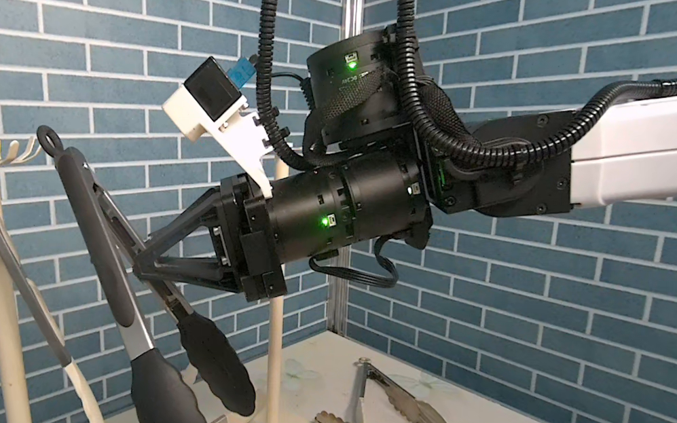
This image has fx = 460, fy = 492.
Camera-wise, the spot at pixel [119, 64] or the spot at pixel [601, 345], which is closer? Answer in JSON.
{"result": "spot at pixel [119, 64]"}
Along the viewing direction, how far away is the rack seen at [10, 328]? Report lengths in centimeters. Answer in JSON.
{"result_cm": 29.2}
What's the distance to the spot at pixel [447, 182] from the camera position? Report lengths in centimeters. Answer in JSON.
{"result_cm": 30.8}
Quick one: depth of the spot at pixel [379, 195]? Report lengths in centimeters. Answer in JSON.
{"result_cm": 29.5}
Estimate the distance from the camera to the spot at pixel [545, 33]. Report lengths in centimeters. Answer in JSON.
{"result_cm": 82.7}
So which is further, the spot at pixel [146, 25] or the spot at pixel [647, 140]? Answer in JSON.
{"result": "spot at pixel [146, 25]"}
